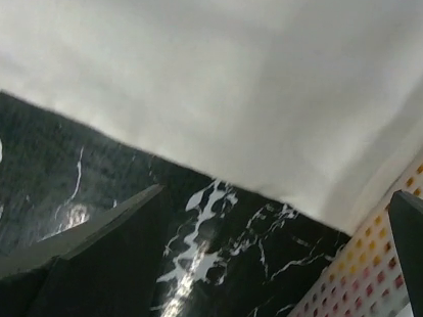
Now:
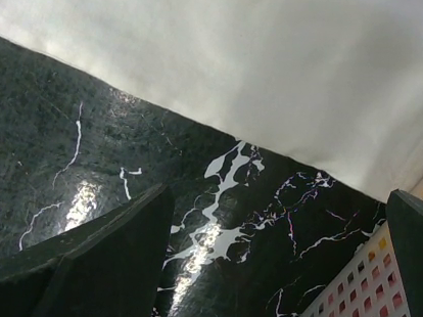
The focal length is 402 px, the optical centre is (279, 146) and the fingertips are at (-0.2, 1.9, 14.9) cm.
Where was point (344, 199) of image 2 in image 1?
[307, 228]
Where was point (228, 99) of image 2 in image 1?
[205, 146]
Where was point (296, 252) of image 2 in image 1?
[268, 274]
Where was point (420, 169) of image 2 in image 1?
[372, 201]
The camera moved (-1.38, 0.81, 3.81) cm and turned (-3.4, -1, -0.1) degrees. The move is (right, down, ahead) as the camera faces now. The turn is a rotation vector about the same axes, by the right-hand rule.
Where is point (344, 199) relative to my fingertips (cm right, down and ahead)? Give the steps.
Same point in image 1: (307, 228)
Lens distortion: small
With the camera's turn undone = (307, 228) rotated by (3.4, 1, 0.1) degrees = (314, 204)
Parallax in x = 314 - 344 = -30 px
Pixels from centre = 314 - 279 = 35 px
Depth = (focal length * move right - pixels from centre * move ahead) / parallax = (402 * (-1.38) - 35 * 3.81) / (-30) = (-554.76 - 133.35) / (-30) = -688.11 / (-30) = 22.9 cm
Right of the camera = (x - centre x) * depth / focal length = (344 - 279) * 22.9 / 402 = 3.7 cm
Down from the camera = (y - centre y) * depth / focal length = (199 - 146) * 22.9 / 402 = 3.0 cm
From the fingertips = (right, down, depth) - fingertips = (3.7, 3.0, 22.9) - (-0.2, 1.9, 14.9) = (3.9, 1.1, 8.0) cm
Between the fingers? no
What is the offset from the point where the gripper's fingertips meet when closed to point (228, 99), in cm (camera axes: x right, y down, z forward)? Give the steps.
Same point in image 1: (205, 146)
Lens distortion: small
With the camera's turn undone = (205, 146) rotated by (3.4, 1, 0.1) degrees = (212, 122)
Parallax in y = 122 - 99 = 23 px
Pixels from centre = 122 - 146 = -24 px
Depth = (focal length * move down - pixels from centre * move ahead) / parallax = (402 * 0.81 - (-24) * 3.81) / 23 = (325.62 - (-91.44)) / 23 = 417.06 / 23 = 18.1 cm
Right of the camera = (x - centre x) * depth / focal length = (228 - 279) * 18.1 / 402 = -2.3 cm
Down from the camera = (y - centre y) * depth / focal length = (99 - 146) * 18.1 / 402 = -2.1 cm
From the fingertips = (right, down, depth) - fingertips = (-2.3, -2.1, 18.1) - (-0.2, 1.9, 14.9) = (-2.1, -4.0, 3.2) cm
Between the fingers? no
